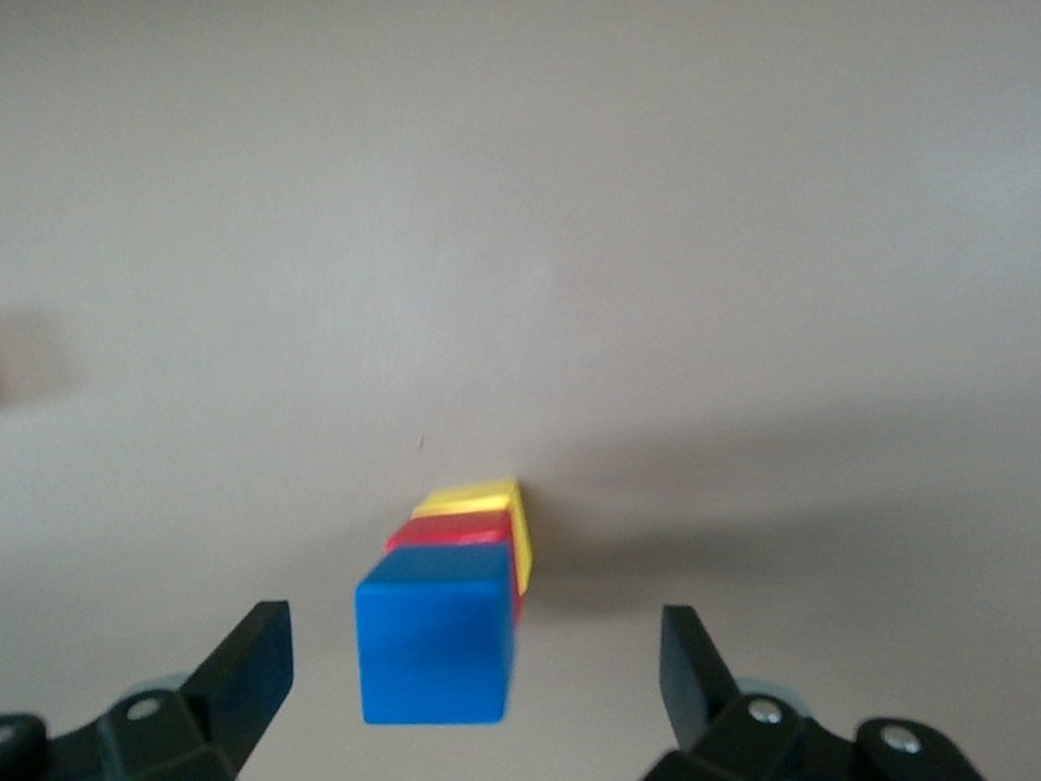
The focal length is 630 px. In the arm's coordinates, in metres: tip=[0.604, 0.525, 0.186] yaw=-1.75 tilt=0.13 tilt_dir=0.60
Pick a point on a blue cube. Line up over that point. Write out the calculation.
Blue cube: pixel (438, 653)
Spot straight below the gripper: (506, 563)
Error right in the picture ≈ -0.021 m
Error up in the picture ≈ -0.025 m
Picture right, in the arm's axes = (cos(yaw), sin(yaw)) = (cos(-1.75), sin(-1.75)) = (-0.178, -0.984)
Picture up, in the arm's axes = (-sin(yaw), cos(yaw)) = (0.984, -0.178)
Move = error right × picture right + error up × picture up = -0.021 × (-0.178, -0.984) + (-0.025) × (0.984, -0.178) = (-0.021, 0.025) m
New position = tip + move = (0.604, 0.525) + (-0.021, 0.025) = (0.583, 0.550) m
Length of the move = √((-0.021)² + 0.025²) = 0.033 m
Lined up before moving (within 0.02 m)? 0.033 ≥ 0.02, so no
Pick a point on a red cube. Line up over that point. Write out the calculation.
Red cube: pixel (459, 536)
Spot straight below the gripper: (506, 563)
Error right in the picture ≈ -0.023 m
Error up in the picture ≈ 0.001 m
Picture right, in the arm's axes = (cos(yaw), sin(yaw)) = (cos(-1.75), sin(-1.75)) = (-0.178, -0.984)
Picture up, in the arm's axes = (-sin(yaw), cos(yaw)) = (0.984, -0.178)
Move = error right × picture right + error up × picture up = -0.023 × (-0.178, -0.984) + 0.001 × (0.984, -0.178) = (0.005, 0.022) m
New position = tip + move = (0.604, 0.525) + (0.005, 0.022) = (0.609, 0.547) m
Length of the move = √(0.005² + 0.022²) = 0.023 m
Lined up before moving (within 0.02 m)? 0.023 ≥ 0.02, so no
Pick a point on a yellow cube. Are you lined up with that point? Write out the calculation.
Yellow cube: pixel (482, 501)
Spot straight below the gripper: (506, 563)
Error right in the picture ≈ -0.023 m
Error up in the picture ≈ 0.002 m
Picture right, in the arm's axes = (cos(yaw), sin(yaw)) = (cos(-1.75), sin(-1.75)) = (-0.178, -0.984)
Picture up, in the arm's axes = (-sin(yaw), cos(yaw)) = (0.984, -0.178)
Move = error right × picture right + error up × picture up = -0.023 × (-0.178, -0.984) + 0.002 × (0.984, -0.178) = (0.006, 0.022) m
New position = tip + move = (0.604, 0.525) + (0.006, 0.022) = (0.610, 0.547) m
Length of the move = √(0.006² + 0.022²) = 0.023 m
Lined up (within 0.02 m)? 0.023 ≥ 0.02, so no
